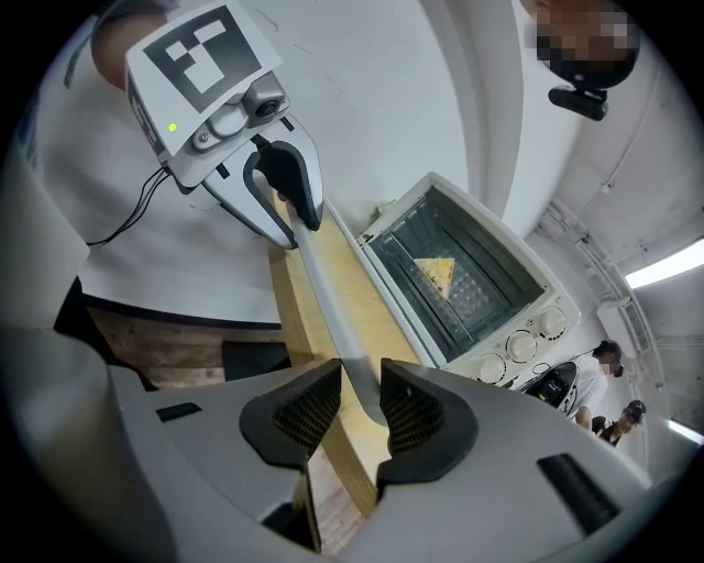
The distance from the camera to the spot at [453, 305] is 31.2 centimetres.
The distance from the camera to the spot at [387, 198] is 58.0 centimetres.
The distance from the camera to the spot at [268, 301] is 71.3 centimetres.
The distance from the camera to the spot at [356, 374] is 10.6 centimetres.
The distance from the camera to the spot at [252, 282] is 58.1 centimetres.
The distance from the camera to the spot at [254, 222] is 12.2 centimetres.
